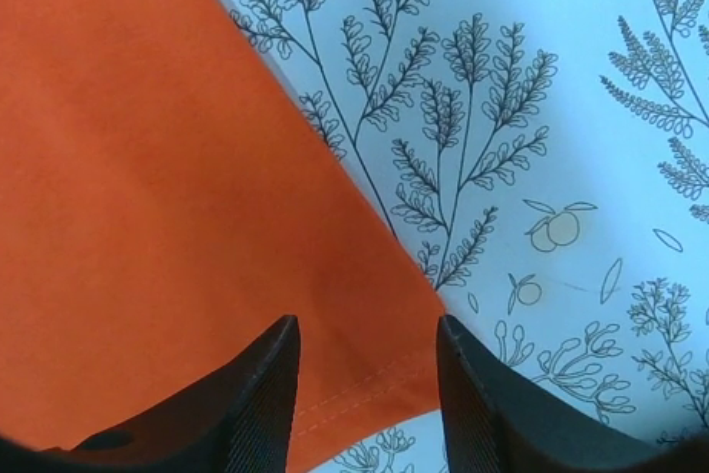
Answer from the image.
Measured only along the gripper's pointing direction, how far away from the fingertips is the orange-red fabric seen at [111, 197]? ~2.9cm
